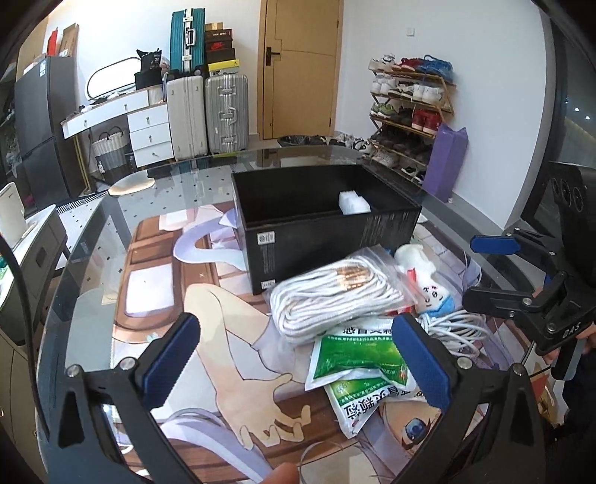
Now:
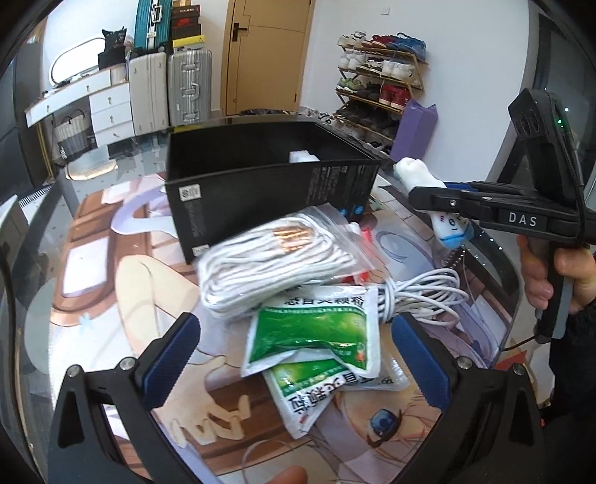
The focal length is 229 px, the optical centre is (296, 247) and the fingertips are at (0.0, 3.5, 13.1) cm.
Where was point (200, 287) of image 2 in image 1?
[274, 316]
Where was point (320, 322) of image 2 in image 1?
[371, 348]
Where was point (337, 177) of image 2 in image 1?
[385, 223]
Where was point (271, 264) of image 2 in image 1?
[337, 299]
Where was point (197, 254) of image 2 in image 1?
[264, 287]
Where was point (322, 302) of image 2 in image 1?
[373, 332]
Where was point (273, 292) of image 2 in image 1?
[338, 322]
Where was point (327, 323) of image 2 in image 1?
[377, 349]
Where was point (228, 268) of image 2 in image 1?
[298, 301]
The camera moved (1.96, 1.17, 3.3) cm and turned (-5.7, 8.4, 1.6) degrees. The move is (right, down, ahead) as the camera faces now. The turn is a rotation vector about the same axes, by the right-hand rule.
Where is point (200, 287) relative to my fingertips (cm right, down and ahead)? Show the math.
In image 1: (274, 316)
Lens distortion: too large to triangulate
Depth ~ 13.0 cm
Right of the camera ~ -5.9 cm
Down from the camera ~ 2.4 cm
Offset = (right, down, depth) - fingertips = (-5.9, 2.4, 13.0) - (0.0, 3.5, 13.1) = (-5.9, -1.1, -0.1) cm
Between the fingers? no
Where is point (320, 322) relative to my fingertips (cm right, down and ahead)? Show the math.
In image 1: (371, 348)
Lens distortion: too large to triangulate
Depth ~ 12.3 cm
Right of the camera ~ 1.3 cm
Down from the camera ~ 4.2 cm
Offset = (right, down, depth) - fingertips = (1.3, 4.2, 12.3) - (0.0, 3.5, 13.1) = (1.3, 0.7, -0.8) cm
Between the fingers? yes
